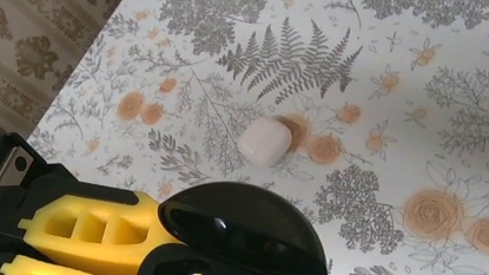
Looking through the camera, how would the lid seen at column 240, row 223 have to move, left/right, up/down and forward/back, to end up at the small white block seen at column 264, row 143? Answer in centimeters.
6.3 to the right, then 5.8 up, then 31.3 forward

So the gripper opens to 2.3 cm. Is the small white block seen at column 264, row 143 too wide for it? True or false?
True.

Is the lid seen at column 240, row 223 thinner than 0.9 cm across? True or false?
False.

